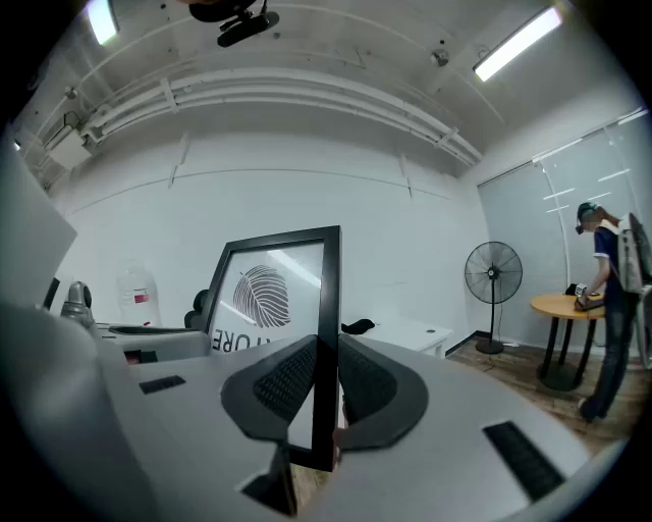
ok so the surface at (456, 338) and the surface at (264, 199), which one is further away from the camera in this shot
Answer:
The surface at (456, 338).
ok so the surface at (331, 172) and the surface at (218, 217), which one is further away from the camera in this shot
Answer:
The surface at (331, 172).
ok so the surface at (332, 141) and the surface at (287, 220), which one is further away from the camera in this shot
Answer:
The surface at (332, 141).
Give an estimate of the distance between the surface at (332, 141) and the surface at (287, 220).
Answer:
1.10 m.
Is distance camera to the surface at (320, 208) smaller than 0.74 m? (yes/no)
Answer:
No.
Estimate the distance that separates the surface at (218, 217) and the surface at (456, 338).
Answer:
3.33 m.
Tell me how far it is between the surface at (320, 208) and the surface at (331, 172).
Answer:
0.43 m.
